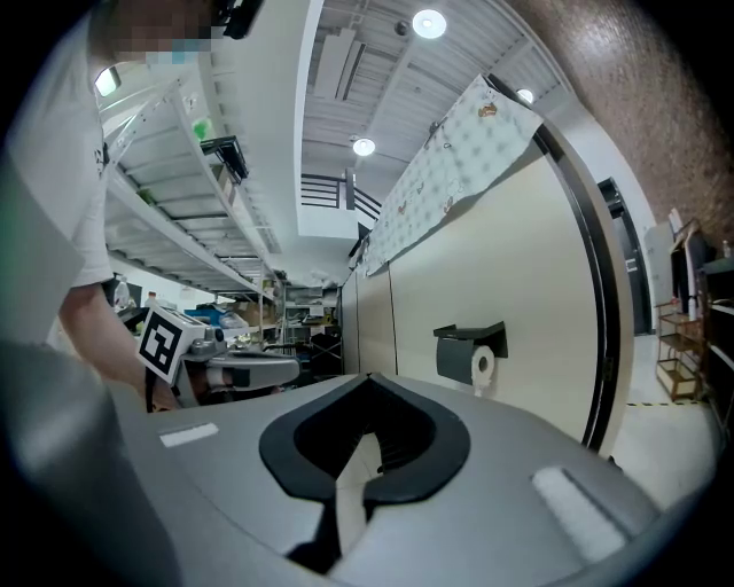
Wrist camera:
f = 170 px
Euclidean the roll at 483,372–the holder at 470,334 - 110 mm
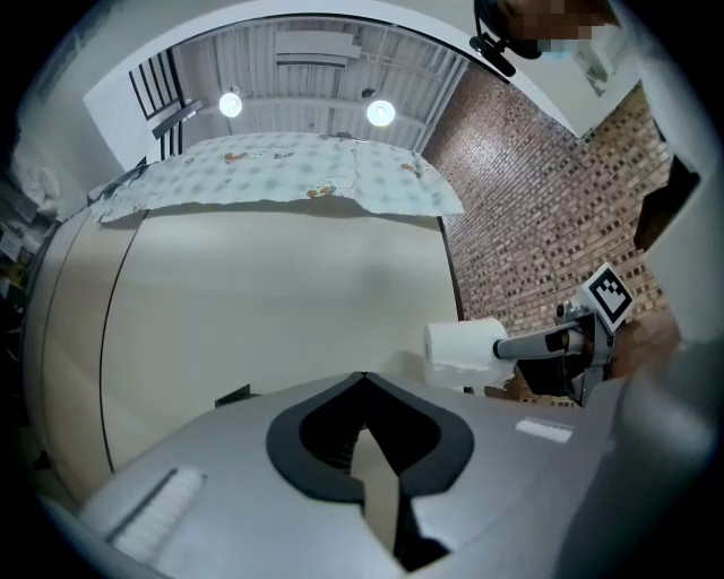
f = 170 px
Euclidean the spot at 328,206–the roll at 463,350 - 391 mm
